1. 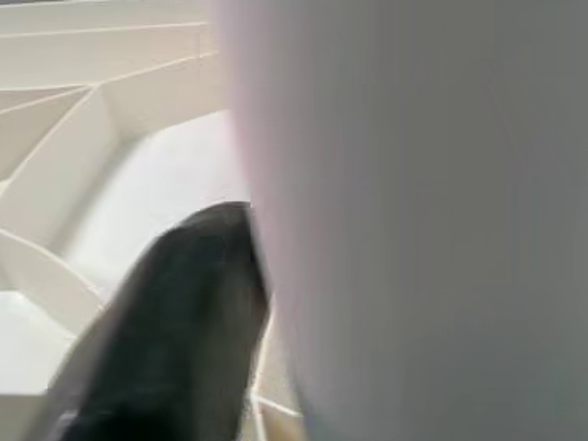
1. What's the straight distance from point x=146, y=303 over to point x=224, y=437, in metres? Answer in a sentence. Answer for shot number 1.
Measured point to point, point x=146, y=303 and point x=224, y=437 are 0.016 m apart.
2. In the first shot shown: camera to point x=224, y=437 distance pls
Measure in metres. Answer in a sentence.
From where the picture was taken, point x=224, y=437 is about 0.071 m away.
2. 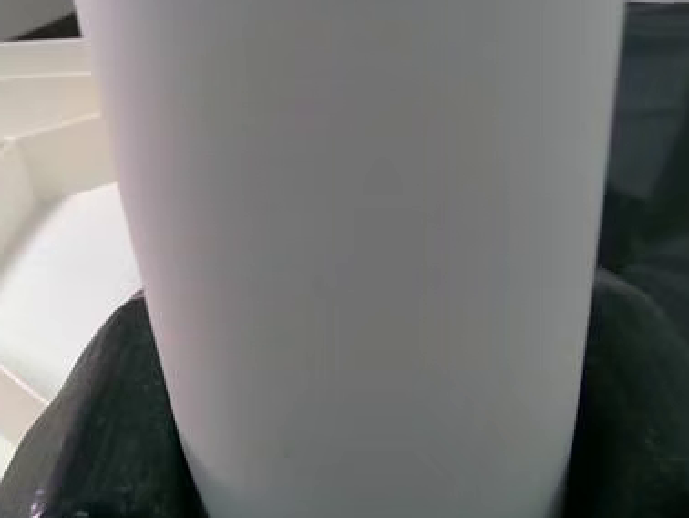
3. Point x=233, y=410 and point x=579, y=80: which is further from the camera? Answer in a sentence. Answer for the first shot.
From the camera's viewpoint, the farther of point x=233, y=410 and point x=579, y=80 is point x=233, y=410.
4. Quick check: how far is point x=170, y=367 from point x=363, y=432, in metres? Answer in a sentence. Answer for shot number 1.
A string stretched from point x=170, y=367 to point x=363, y=432 would measure 0.020 m.
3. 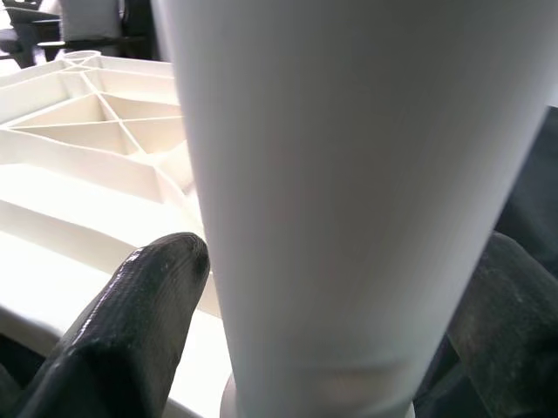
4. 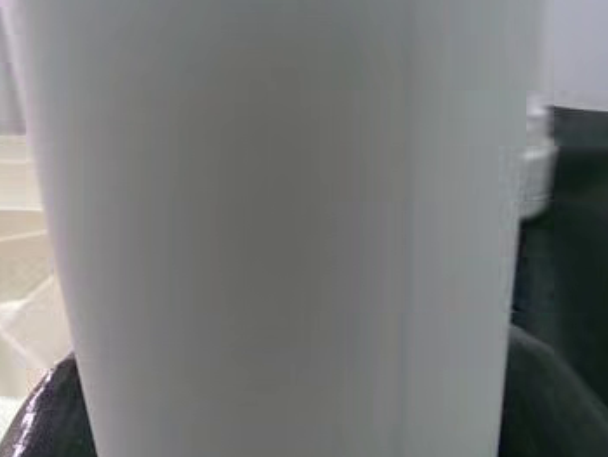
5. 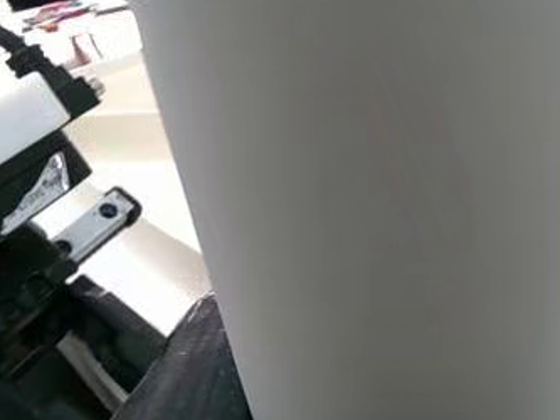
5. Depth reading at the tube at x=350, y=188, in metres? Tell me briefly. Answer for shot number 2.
The depth at the tube at x=350, y=188 is 0.050 m.
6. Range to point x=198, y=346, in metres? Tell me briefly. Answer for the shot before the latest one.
Measured from the camera, point x=198, y=346 is 0.051 m away.
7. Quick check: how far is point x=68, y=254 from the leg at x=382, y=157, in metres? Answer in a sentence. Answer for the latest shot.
The real-world distance between point x=68, y=254 and the leg at x=382, y=157 is approximately 0.170 m.
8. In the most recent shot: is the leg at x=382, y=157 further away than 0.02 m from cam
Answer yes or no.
yes
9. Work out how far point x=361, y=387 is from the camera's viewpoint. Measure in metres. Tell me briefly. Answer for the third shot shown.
Measured from the camera, point x=361, y=387 is 0.067 m away.
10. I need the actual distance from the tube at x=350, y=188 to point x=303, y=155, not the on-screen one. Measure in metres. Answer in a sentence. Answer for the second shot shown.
Going straight from the tube at x=350, y=188 to point x=303, y=155 covers 0.004 m.
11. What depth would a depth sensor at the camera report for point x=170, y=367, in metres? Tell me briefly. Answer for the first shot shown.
Point x=170, y=367 appears at a camera distance of 0.065 m.
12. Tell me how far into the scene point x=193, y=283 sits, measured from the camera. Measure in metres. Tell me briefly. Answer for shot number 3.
The depth at point x=193, y=283 is 0.083 m.
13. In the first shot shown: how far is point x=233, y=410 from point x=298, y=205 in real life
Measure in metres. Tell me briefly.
The distance of point x=298, y=205 from point x=233, y=410 is about 0.029 m.
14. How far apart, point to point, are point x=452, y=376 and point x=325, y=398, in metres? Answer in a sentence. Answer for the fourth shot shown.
The actual distance between point x=452, y=376 and point x=325, y=398 is close to 0.011 m.
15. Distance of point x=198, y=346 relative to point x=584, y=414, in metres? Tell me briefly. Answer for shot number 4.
Point x=584, y=414 and point x=198, y=346 are 0.037 m apart.
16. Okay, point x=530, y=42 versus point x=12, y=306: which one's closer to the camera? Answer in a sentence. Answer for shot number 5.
Between point x=530, y=42 and point x=12, y=306, the one closer to the camera is point x=530, y=42.
